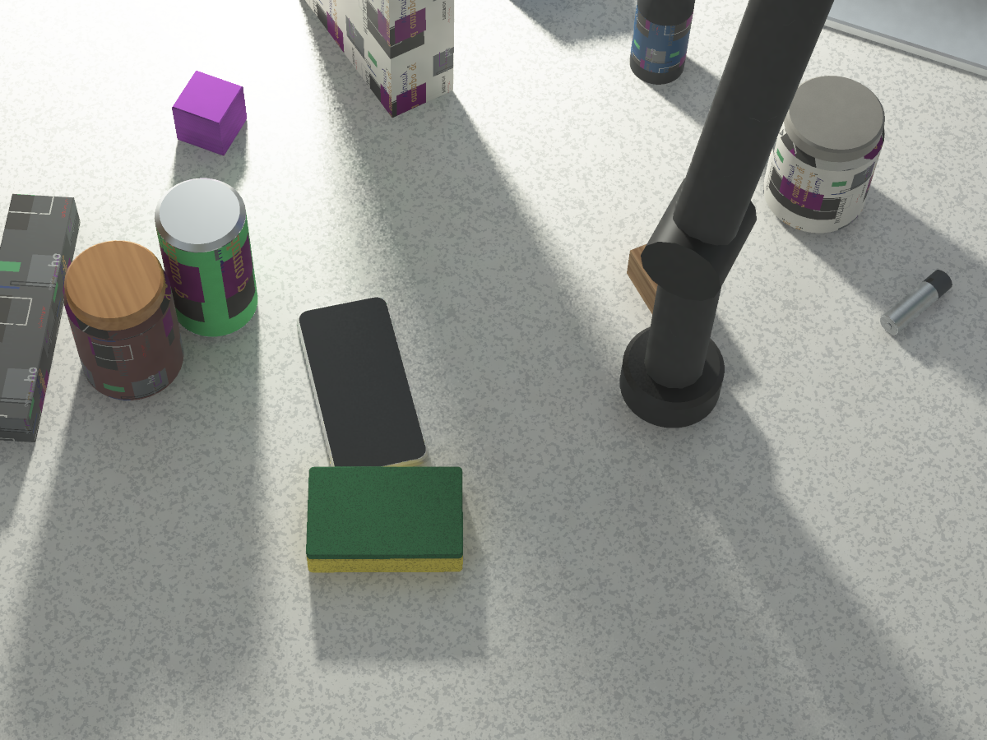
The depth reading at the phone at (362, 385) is 4.9 feet.
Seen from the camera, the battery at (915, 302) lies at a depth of 5.0 feet.
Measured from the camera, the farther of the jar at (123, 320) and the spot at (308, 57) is the spot at (308, 57).
